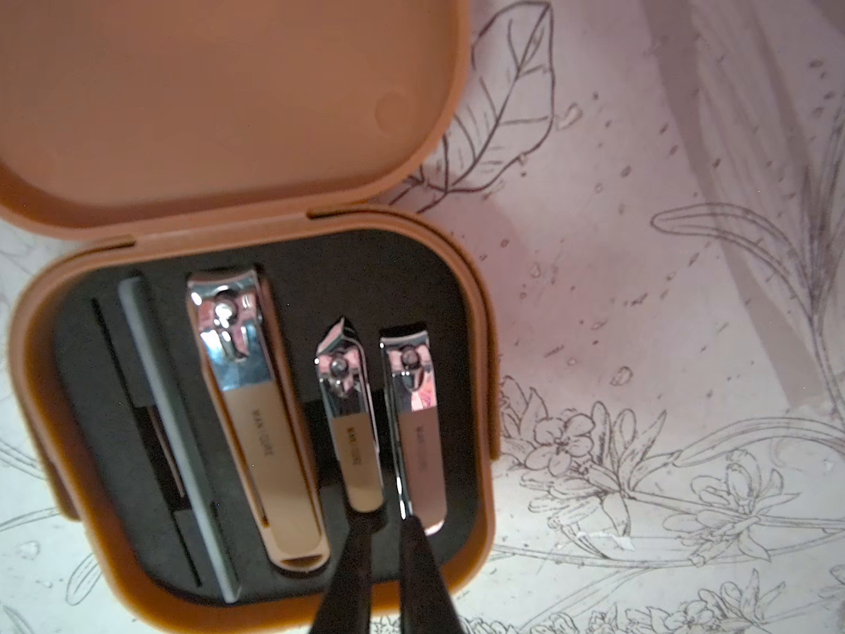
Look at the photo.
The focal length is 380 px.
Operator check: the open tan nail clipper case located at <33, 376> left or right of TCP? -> I'm going with left.
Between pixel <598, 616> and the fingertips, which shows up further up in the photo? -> In the photo, the fingertips appear further up.
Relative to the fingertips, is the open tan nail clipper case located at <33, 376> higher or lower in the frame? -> In the frame, the open tan nail clipper case located at <33, 376> appears higher than the fingertips.
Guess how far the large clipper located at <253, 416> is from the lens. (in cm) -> Maybe 9.0 centimetres.
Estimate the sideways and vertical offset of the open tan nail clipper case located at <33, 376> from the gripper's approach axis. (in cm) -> To line the gripper up with the open tan nail clipper case located at <33, 376> in its own frame, it should move 8.0 centimetres to the left and 4.1 centimetres up.
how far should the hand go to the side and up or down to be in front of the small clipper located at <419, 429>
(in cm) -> Correction is 0.8 centimetres to the right and 2.3 centimetres up.
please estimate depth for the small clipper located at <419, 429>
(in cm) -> 9.6 centimetres.
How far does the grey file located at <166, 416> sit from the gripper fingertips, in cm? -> About 6.2 centimetres from the grey file located at <166, 416>.
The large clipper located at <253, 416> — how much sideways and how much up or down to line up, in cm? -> Jog 3.3 centimetres to the left and 3.0 centimetres up.
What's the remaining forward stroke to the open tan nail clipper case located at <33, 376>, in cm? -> Around 0.7 centimetres forward.
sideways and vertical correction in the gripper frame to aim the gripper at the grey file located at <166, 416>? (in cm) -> The sideways and vertical offset from the gripper's axis to the grey file located at <166, 416> is 5.4 centimetres to the left and 2.9 centimetres up.
